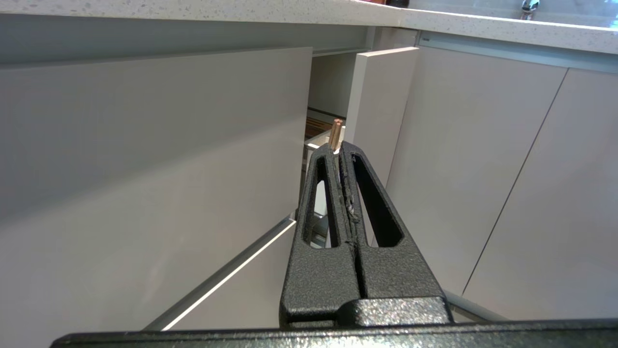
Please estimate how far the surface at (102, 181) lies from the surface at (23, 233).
Roughly 69 mm
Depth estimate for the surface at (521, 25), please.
Roughly 624 mm
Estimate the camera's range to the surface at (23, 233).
Roughly 252 mm
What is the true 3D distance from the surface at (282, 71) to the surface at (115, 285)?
Roughly 346 mm
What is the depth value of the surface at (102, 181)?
Roughly 291 mm
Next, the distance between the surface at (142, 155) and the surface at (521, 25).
Roughly 738 mm
